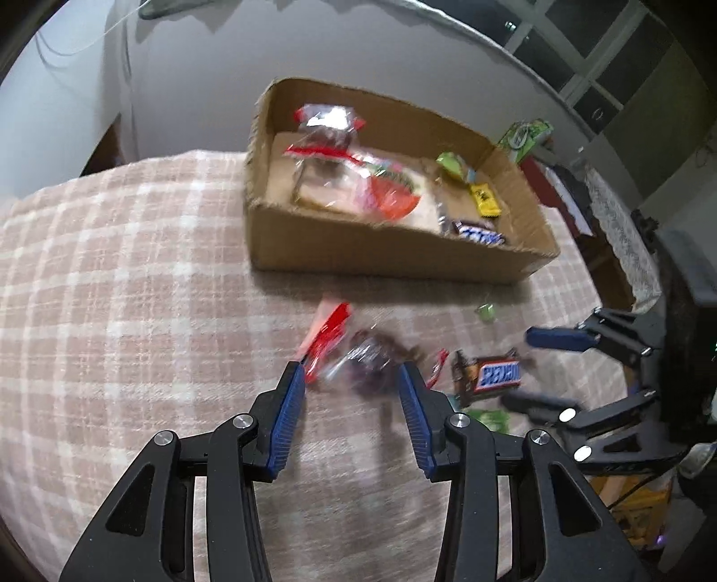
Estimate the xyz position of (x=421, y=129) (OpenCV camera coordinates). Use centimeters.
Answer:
(7.1, -17.6, 24.3)

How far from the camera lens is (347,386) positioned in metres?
0.156

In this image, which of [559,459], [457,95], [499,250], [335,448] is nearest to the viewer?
[559,459]

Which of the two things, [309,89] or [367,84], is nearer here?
[309,89]

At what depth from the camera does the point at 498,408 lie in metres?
0.181

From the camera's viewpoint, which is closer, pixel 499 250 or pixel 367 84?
pixel 499 250

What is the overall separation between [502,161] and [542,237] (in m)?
0.105

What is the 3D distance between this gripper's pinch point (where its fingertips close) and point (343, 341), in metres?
0.039

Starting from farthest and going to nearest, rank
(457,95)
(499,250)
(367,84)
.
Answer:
(457,95), (367,84), (499,250)

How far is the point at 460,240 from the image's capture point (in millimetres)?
148

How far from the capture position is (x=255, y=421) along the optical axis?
0.246 feet

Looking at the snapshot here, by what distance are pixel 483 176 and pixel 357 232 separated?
24.5 cm

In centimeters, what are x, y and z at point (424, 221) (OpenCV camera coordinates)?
(4.9, -5.2, 18.1)

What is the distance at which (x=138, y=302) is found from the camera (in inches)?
5.21

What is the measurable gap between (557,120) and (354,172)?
1.000 metres

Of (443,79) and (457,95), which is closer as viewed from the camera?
(443,79)

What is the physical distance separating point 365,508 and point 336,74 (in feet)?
2.316

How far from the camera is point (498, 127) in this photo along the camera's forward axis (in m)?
0.668

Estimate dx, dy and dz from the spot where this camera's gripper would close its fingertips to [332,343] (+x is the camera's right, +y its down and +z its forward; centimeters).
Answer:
(-1.2, -0.7, 3.4)

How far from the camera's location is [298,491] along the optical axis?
0.393ft

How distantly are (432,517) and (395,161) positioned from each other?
12.30 inches

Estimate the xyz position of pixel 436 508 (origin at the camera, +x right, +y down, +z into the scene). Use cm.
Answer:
(5.4, 13.6, 13.4)

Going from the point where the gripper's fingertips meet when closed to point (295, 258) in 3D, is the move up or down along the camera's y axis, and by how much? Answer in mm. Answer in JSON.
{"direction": "up", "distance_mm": 57}

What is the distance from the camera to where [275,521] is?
0.351ft

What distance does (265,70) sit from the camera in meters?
0.412

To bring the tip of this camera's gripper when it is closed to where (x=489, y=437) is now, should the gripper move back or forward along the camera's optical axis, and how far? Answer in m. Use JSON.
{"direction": "back", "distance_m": 0.065}

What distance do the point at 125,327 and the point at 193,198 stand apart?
0.107 metres
